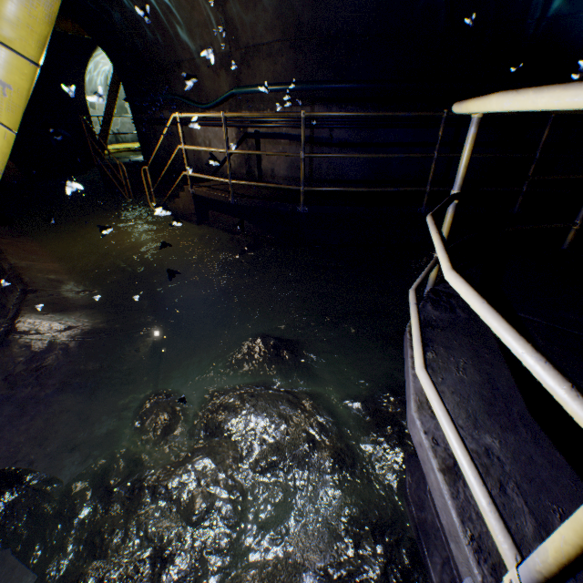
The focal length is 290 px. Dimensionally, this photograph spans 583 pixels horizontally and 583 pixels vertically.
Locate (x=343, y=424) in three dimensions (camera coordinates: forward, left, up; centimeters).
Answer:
(221, -40, -101)

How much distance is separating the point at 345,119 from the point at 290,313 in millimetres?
3566

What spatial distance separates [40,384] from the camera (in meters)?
2.42

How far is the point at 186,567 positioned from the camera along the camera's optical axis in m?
1.44

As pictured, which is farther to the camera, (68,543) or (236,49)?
(236,49)

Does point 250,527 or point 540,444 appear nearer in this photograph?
point 540,444

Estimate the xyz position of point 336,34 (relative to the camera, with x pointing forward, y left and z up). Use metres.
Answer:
(4.38, -0.68, 3.87)

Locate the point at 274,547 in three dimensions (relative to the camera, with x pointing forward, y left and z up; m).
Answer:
(1.56, 0.09, -1.36)

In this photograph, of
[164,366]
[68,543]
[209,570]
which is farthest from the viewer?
[164,366]

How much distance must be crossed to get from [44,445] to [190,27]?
7112 mm

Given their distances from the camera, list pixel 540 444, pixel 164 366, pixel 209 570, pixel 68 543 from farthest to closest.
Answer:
pixel 164 366 > pixel 68 543 > pixel 209 570 > pixel 540 444

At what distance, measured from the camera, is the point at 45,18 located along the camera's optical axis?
178cm

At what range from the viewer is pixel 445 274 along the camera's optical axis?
995 mm

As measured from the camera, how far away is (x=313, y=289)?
4289 millimetres

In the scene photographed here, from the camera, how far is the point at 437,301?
7.11ft

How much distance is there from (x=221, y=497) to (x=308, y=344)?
5.04 ft

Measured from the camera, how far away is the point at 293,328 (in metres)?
3.43

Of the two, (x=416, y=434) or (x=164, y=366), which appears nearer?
(x=416, y=434)

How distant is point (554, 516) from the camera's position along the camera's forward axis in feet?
3.29

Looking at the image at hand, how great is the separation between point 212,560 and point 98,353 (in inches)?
85.4

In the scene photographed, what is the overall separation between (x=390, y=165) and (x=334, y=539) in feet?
18.2

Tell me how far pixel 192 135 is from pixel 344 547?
828cm

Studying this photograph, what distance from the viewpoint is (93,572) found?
57.0 inches
